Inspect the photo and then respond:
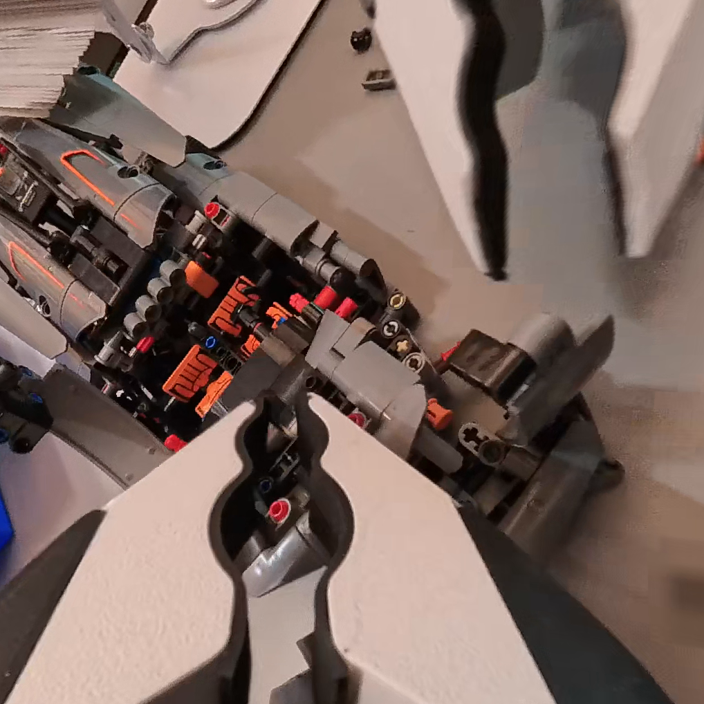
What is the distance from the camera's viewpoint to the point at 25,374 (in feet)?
0.60

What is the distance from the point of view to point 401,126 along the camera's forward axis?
0.27 m

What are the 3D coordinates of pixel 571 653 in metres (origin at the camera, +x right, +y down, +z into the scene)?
(0.027, 0.039, 0.068)

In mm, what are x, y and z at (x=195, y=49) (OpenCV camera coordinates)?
(-104, -183, 384)

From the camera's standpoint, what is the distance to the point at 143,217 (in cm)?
21.6

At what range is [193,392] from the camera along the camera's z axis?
0.750 feet

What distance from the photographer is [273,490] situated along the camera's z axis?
0.503 ft

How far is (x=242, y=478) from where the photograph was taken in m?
0.10

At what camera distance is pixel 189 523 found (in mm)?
85

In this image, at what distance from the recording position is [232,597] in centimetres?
7.1

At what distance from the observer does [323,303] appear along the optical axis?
21.0 centimetres
